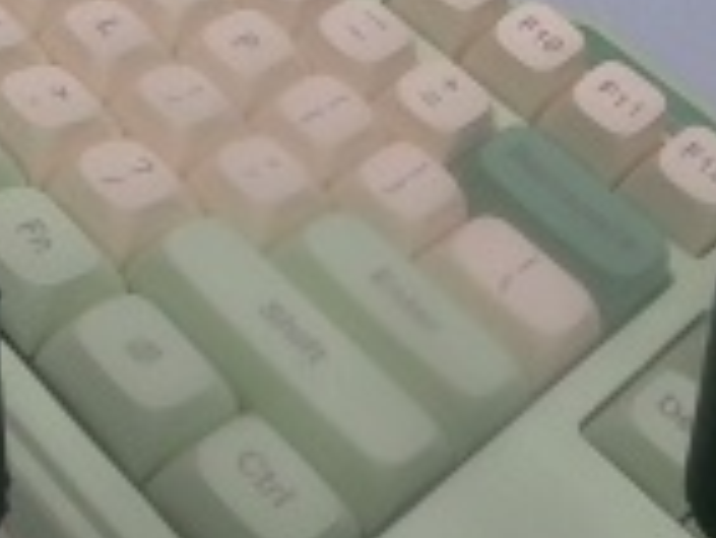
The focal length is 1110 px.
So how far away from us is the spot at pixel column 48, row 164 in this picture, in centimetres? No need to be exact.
approximately 16 cm
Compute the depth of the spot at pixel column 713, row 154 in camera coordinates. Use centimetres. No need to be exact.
approximately 20 cm
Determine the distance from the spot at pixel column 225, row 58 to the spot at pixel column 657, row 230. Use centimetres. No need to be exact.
approximately 8 cm
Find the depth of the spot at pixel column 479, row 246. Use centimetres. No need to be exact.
approximately 17 cm
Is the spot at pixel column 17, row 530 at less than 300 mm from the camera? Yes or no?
yes
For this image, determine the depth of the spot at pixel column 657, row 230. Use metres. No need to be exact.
approximately 0.18 m
